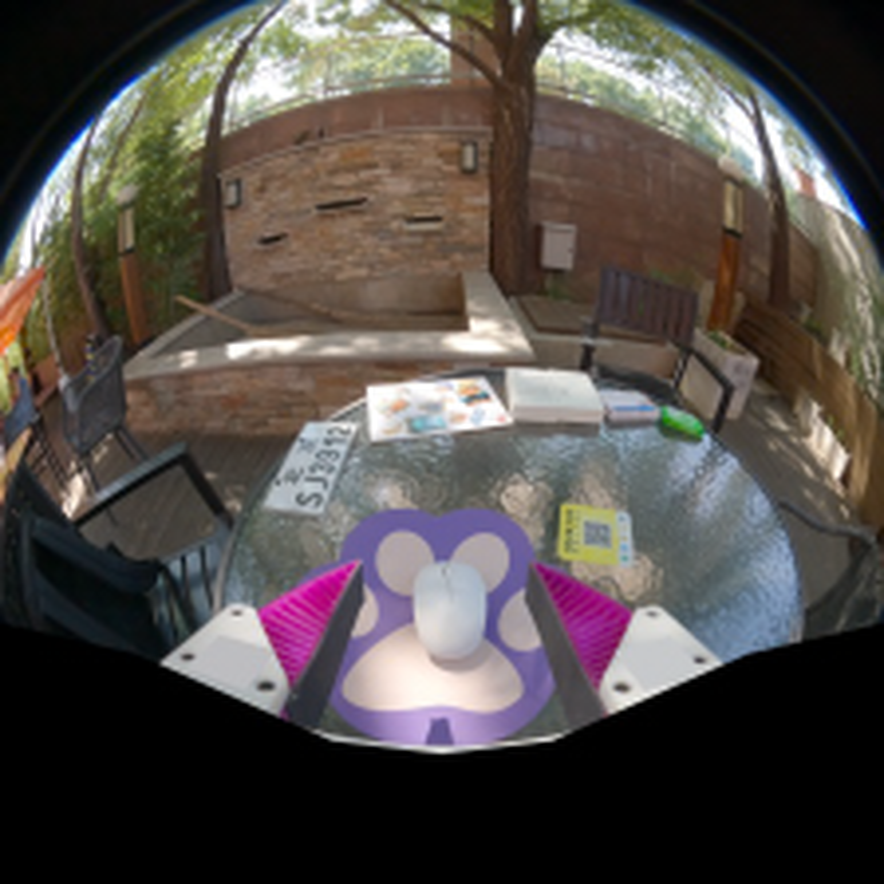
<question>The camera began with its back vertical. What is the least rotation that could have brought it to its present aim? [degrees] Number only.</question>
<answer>39</answer>
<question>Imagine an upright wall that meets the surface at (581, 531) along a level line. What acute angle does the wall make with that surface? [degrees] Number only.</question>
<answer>90</answer>
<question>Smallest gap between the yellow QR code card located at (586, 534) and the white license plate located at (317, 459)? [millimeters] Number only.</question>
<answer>263</answer>
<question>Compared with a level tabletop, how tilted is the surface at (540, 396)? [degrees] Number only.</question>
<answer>2</answer>
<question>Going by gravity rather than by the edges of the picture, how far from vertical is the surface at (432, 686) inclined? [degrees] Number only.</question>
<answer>89</answer>
